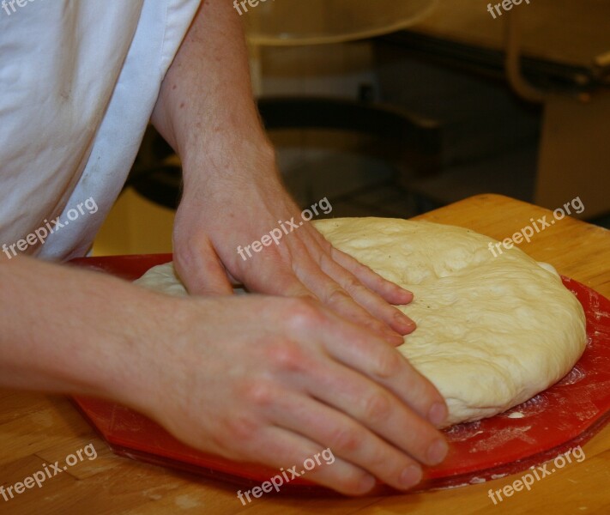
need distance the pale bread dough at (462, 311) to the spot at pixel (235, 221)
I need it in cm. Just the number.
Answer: 16.5
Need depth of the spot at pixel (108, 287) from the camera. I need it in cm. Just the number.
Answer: 70.0
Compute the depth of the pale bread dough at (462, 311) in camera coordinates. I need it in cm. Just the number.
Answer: 89.4
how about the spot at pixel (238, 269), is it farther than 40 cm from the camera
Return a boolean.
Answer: True
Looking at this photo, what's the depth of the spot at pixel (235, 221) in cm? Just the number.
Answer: 88.9
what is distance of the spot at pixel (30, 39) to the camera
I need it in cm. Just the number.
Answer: 87.4
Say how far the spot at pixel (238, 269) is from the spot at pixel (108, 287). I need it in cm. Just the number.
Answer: 18.0
